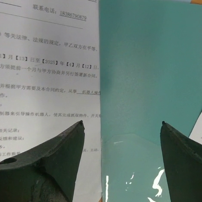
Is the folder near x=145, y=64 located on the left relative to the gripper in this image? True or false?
false
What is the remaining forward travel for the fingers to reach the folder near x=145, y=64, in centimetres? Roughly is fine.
roughly 8 centimetres
